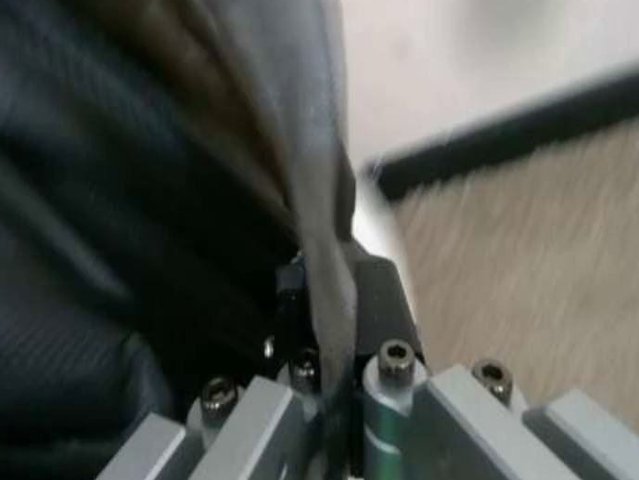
Estimate the true distance between the spot at pixel [627, 211] and the spot at pixel [427, 247]. A rough figure will do. Approximately 0.19 metres.
Can you estimate how far the spot at pixel [429, 265] is from the spot at pixel [426, 197]? A rough figure will do. About 0.07 metres, straight-line.
Range to the spot at pixel [426, 197]? A rough figure will do. Maybe 0.53 metres.
depth of the spot at pixel [462, 92]
A rough figure will do. Looks like 0.50 metres.
Could you estimate how far the spot at pixel [624, 338] is from the camera? A rough figure will do. The depth is 0.39 metres.
Depth of the spot at pixel [627, 211] from the viewer? A rough figure will do. That's 0.43 metres.
Give an estimate of the distance between the spot at pixel [462, 92] and the spot at pixel [613, 396]. A rough figure will do. Looks like 0.26 metres.
